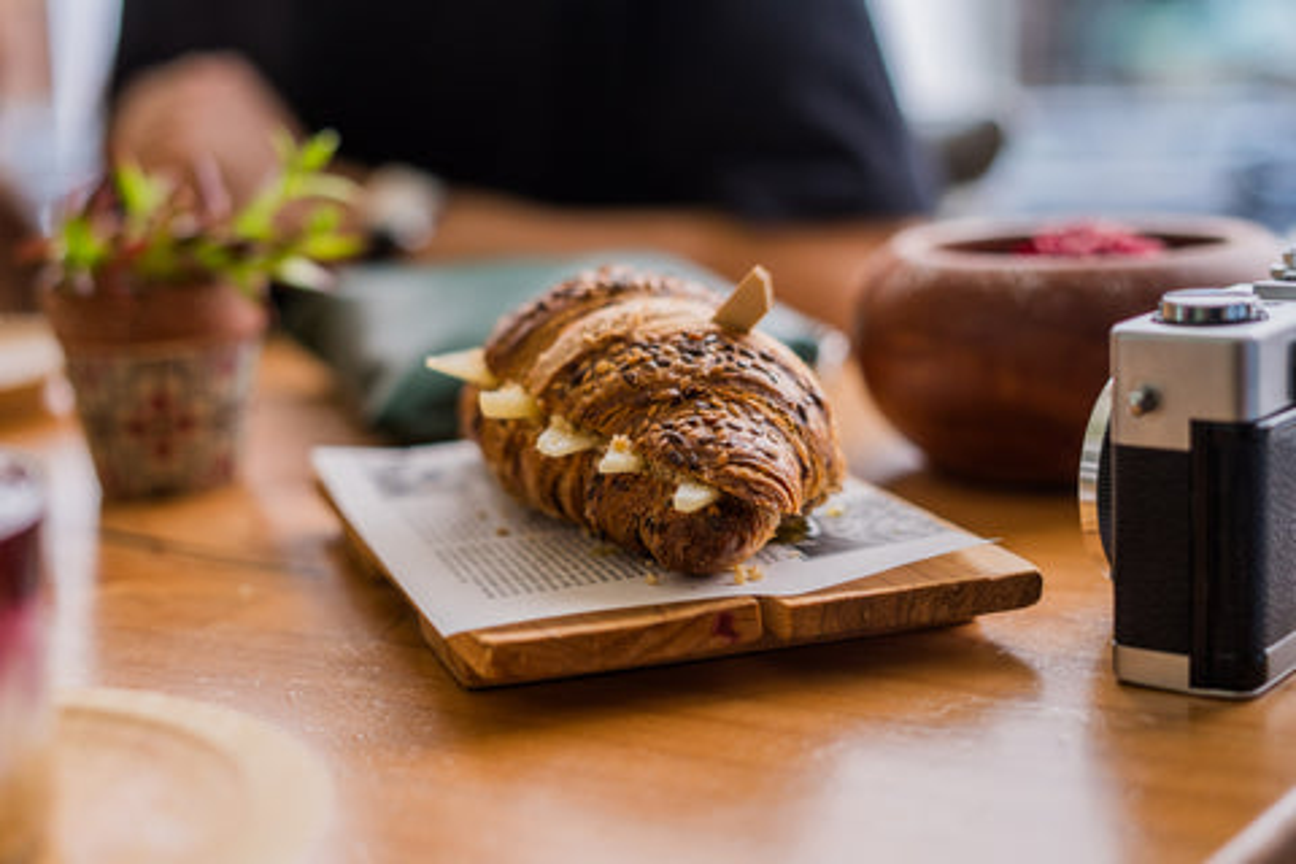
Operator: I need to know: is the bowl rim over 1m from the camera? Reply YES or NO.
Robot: NO
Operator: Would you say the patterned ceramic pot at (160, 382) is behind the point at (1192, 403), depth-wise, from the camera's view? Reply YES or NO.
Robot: YES
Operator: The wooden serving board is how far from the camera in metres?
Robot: 0.566m
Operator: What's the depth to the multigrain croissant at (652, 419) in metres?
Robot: 0.586m
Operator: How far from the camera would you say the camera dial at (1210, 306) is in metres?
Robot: 0.532m
